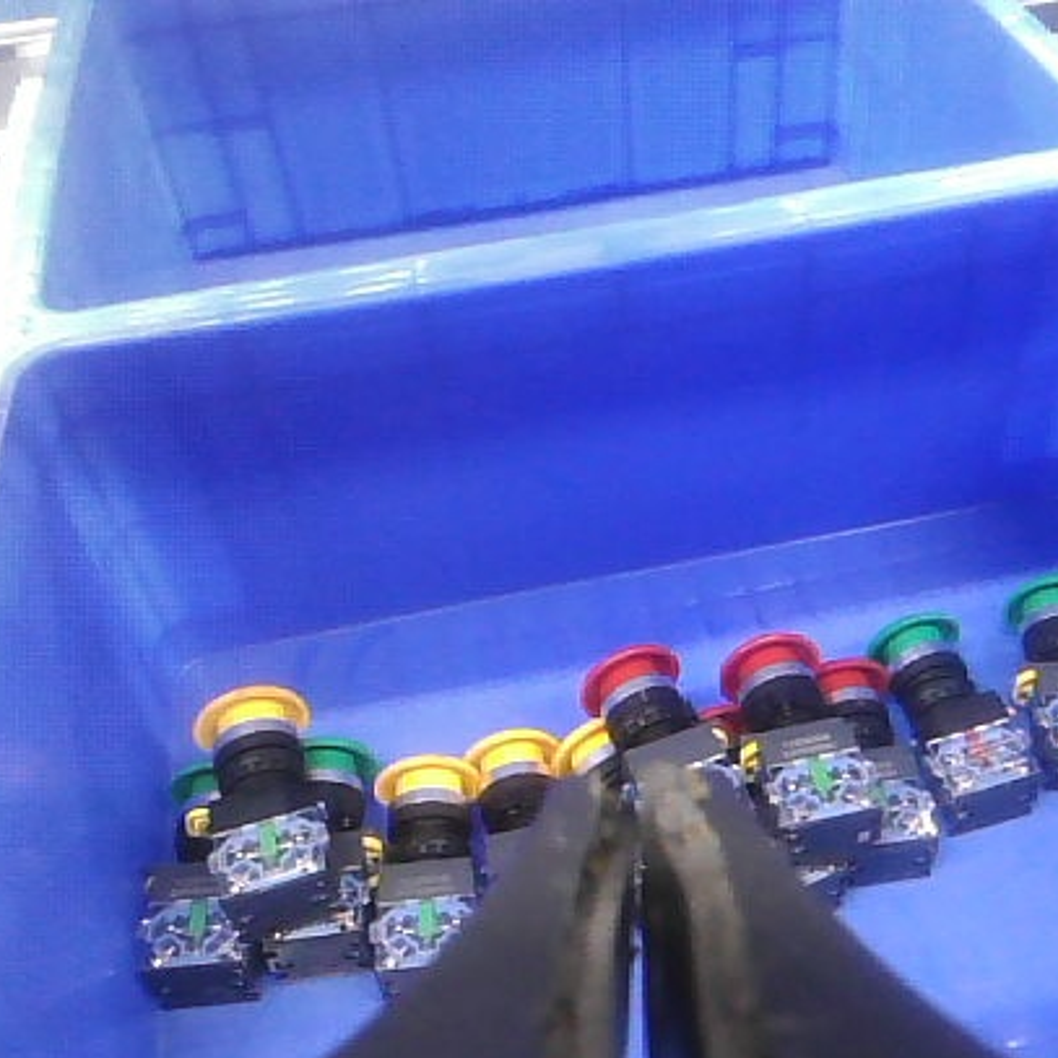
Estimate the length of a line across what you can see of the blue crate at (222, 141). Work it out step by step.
True size ≈ 42.4 cm
Edge pixels: (33, 160), (1050, 40)
Size in the image = sqrt((1050 - 33)^2 + (160 - 40)^2) = 1024 px
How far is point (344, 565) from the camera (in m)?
0.51
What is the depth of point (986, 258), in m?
0.47
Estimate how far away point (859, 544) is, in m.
0.55
